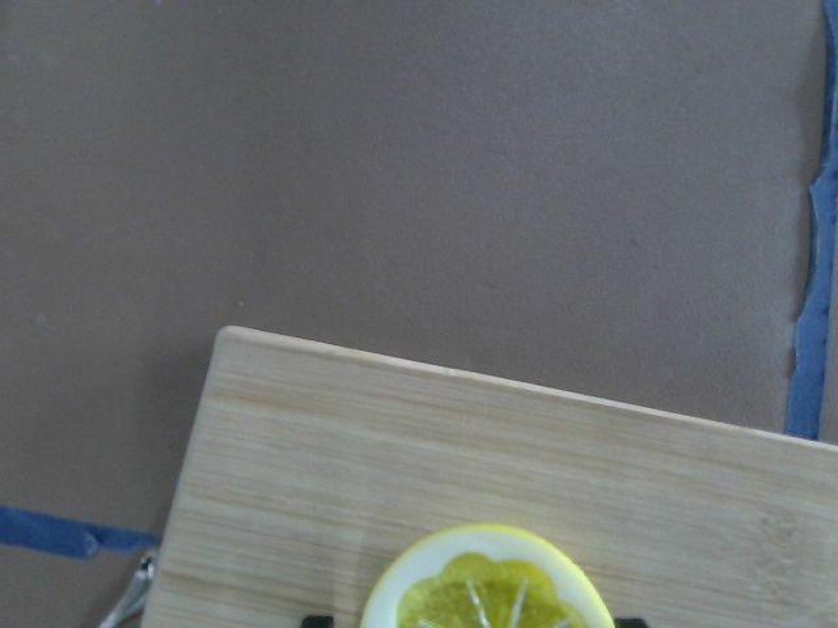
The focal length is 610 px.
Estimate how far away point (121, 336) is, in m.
0.18
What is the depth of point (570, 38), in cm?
19.8
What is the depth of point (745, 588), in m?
0.15
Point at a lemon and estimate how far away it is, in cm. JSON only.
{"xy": [473, 576], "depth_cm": 13.4}
